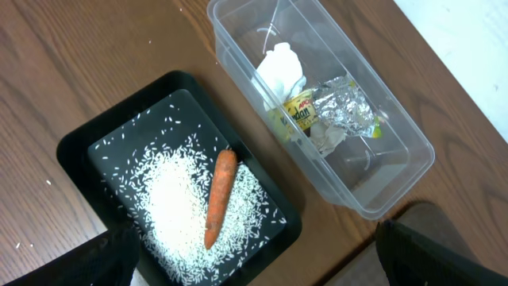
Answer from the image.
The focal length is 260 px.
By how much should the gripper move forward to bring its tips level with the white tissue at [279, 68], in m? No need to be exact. Along the gripper's pointing direction, the white tissue at [279, 68] lies ahead of the fingertips by 0.32 m.
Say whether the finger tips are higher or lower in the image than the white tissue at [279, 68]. The finger tips are lower in the image.
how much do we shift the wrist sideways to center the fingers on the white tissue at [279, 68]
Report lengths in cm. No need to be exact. The left/right displacement of the white tissue at [279, 68] relative to the tool tip is 3 cm right.
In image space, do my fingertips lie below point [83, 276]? No.
